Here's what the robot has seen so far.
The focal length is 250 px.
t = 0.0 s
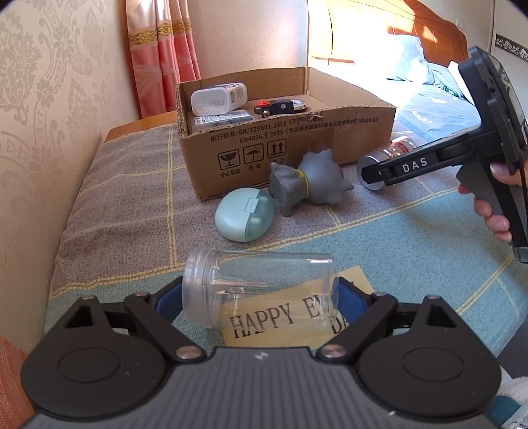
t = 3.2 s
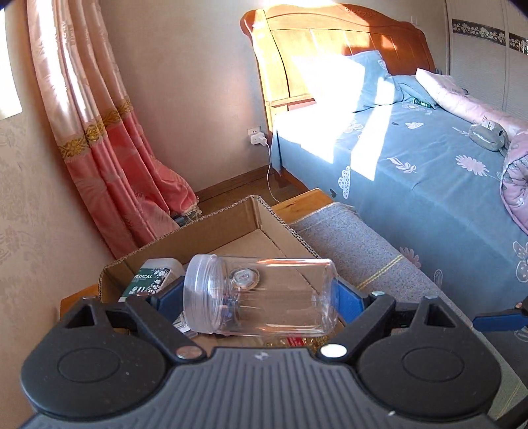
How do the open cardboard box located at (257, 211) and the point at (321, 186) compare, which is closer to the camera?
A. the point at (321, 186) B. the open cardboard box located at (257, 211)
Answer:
B.
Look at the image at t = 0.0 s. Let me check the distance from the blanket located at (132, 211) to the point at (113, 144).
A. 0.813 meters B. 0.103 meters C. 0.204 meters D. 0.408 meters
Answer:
C.
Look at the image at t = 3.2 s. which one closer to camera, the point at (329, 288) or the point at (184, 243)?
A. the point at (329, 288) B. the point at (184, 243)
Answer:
A.
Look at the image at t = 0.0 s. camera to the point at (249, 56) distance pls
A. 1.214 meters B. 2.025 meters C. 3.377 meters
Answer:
A.
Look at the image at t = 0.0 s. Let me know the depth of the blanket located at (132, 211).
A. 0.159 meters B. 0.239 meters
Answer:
B.
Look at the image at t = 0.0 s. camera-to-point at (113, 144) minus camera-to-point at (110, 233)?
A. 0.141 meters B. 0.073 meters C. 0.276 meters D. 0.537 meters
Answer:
A.
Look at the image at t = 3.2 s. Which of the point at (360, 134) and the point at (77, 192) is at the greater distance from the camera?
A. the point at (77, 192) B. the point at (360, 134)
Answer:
B.
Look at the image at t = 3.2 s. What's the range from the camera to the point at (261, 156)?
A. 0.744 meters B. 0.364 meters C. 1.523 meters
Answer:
C.
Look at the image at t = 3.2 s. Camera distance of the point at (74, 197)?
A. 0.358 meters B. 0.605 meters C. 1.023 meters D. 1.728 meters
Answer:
B.
